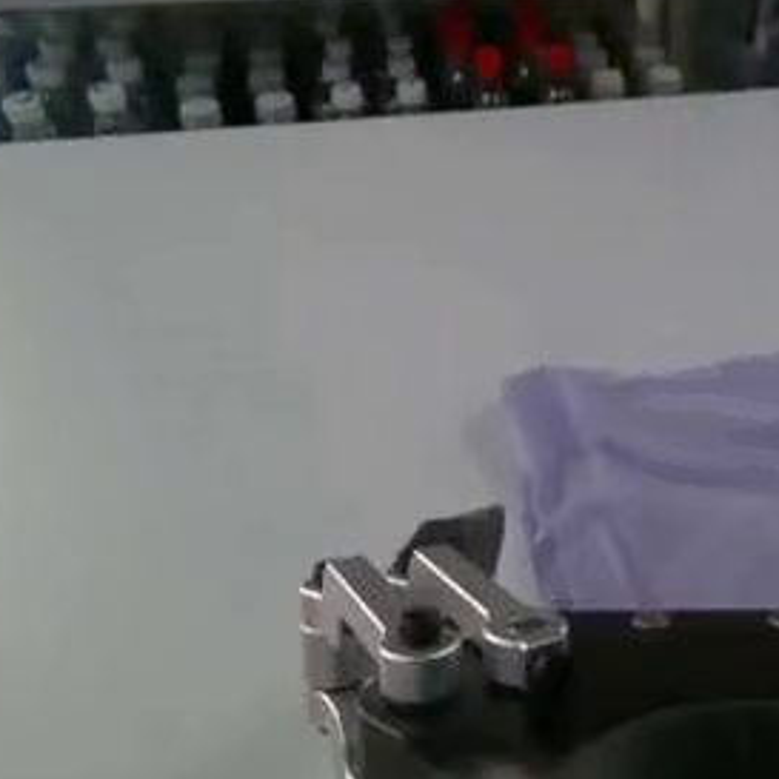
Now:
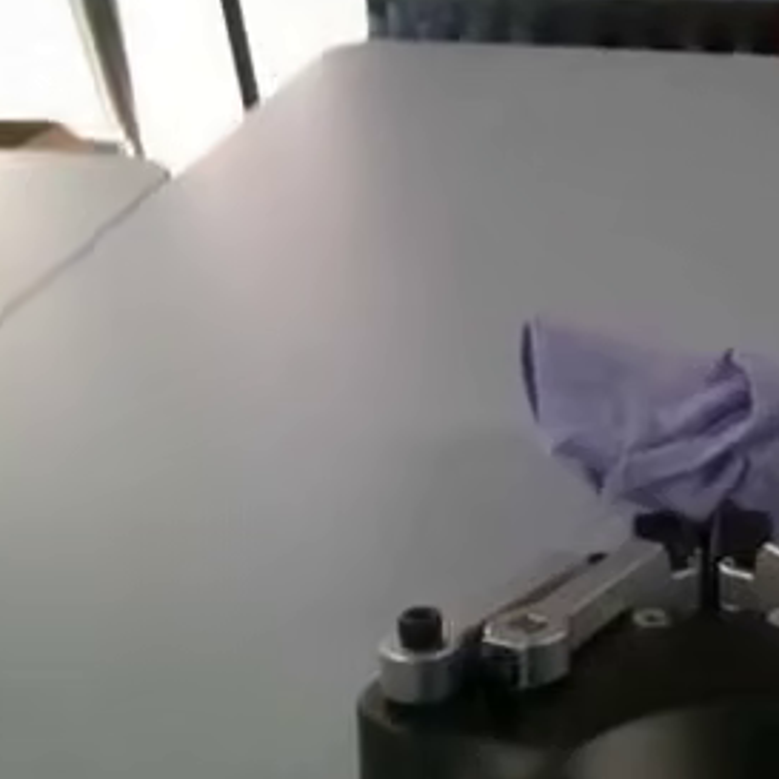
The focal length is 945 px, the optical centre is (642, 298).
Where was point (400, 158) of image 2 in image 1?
[16, 377]
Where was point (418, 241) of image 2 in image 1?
[87, 544]
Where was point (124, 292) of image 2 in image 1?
out of view
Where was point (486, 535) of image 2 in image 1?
out of view
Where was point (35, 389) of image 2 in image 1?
out of view
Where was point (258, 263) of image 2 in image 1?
out of view
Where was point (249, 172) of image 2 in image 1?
out of view
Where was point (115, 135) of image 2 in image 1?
out of view
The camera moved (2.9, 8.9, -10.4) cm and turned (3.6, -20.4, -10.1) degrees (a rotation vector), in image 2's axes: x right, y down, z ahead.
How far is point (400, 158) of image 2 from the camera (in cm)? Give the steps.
Same point in image 1: (16, 377)
Lens distortion: small
With the camera's turn undone = (16, 377) rotated by (-3.6, 20.4, 10.1) degrees = (411, 353)
Disparity in y = 353 − 158 = 195 px
Pixels from centre = 353 − 298 = 55 px
Depth = (focal length × move down − pixels from centre × move ahead) ÷ disparity = (945 × 8.9 − 55 × (-10.4)) ÷ 195 = (8410.5 − (-572)) ÷ 195 = 8982.5 ÷ 195 = 46.1 cm
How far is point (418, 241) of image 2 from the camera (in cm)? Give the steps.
Same point in image 1: (87, 544)
Lens distortion: small
With the camera's turn undone = (87, 544) rotated by (-3.6, 20.4, 10.1) degrees = (435, 509)
Disparity in y = 509 − 241 = 268 px
Pixels from centre = 509 − 298 = 211 px
Depth = (focal length × move down − pixels from centre × move ahead) ÷ disparity = (945 × 8.9 − 211 × (-10.4)) ÷ 268 = (8410.5 − (-2194.4)) ÷ 268 = 10604.9 ÷ 268 = 39.6 cm
